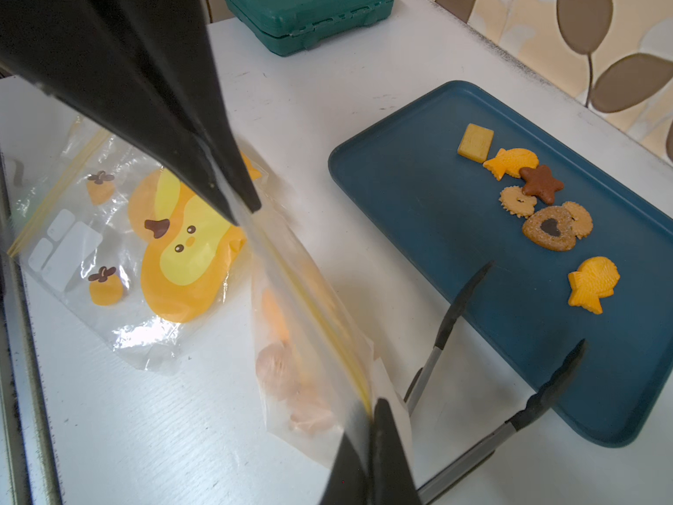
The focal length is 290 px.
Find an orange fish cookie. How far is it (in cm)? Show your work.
Location: (596, 277)
Edges: (583, 307), (600, 256)
Apparent size = √((600 - 583)² + (307 - 256)²) = 54 px
Actual size ≈ 5.6 cm
Depth = focal length · actual size / apparent size = 290 · 5.6 / 54 = 30.1 cm
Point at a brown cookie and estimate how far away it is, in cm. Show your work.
Location: (546, 228)
Edges: (523, 234), (571, 226)
Apparent size = √((571 - 523)² + (234 - 226)²) = 49 px
Actual size ≈ 5.3 cm
Depth = focal length · actual size / apparent size = 290 · 5.3 / 49 = 31.4 cm
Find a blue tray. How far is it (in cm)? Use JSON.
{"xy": [427, 195], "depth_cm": 34.4}
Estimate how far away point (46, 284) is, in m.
0.27
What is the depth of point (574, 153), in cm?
38.0
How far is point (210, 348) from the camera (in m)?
0.26
